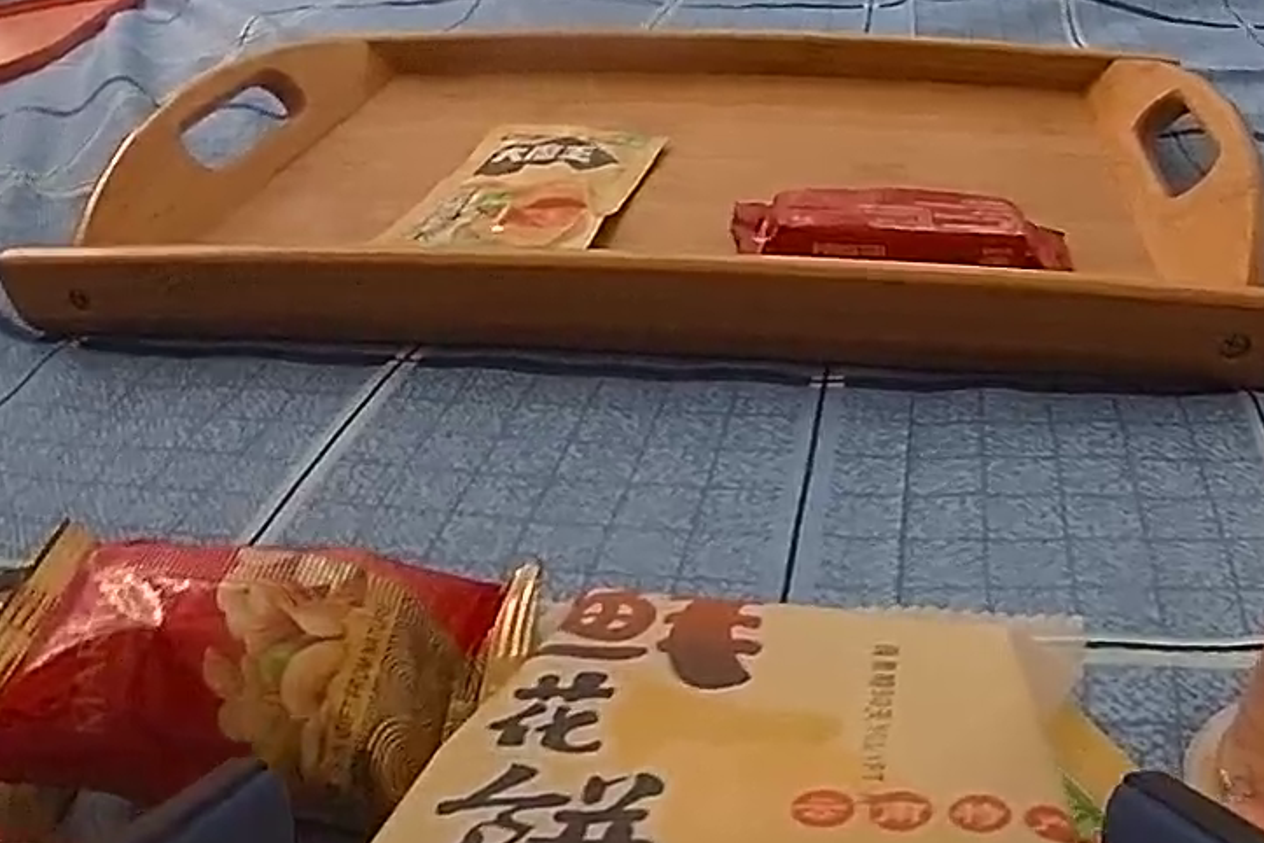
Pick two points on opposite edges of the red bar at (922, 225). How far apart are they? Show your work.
Actual span ≈ 9.4 cm
Edge pixels: (731, 215), (1063, 234)
Span in the image = √((1063 - 731)² + (234 - 215)²) = 333 px
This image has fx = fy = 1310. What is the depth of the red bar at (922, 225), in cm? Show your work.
Distance from the camera = focal length × actual span / span in the image = 1310 × 9.4 / 333 = 37.0 cm
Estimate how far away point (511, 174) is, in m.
0.406
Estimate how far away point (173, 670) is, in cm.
17.6
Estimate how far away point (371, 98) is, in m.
0.515
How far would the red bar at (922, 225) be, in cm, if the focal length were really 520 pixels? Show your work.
Distance from the camera = focal length × actual span / span in the image = 520 × 9.4 / 333 = 14.7 cm
